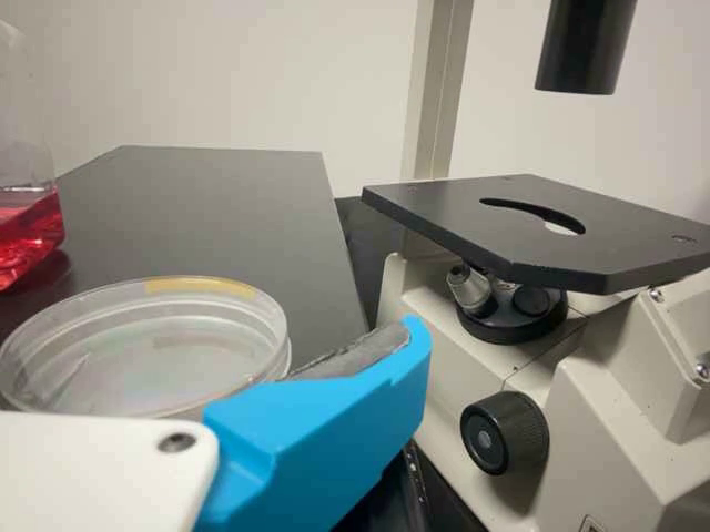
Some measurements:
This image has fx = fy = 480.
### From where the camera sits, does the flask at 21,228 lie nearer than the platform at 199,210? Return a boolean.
True

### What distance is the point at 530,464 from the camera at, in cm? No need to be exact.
28 centimetres

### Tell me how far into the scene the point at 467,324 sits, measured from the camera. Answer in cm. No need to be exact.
34 centimetres

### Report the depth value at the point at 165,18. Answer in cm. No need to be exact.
91 centimetres

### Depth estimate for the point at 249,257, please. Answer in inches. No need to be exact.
12 inches

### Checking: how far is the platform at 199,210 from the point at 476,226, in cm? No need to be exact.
21 centimetres

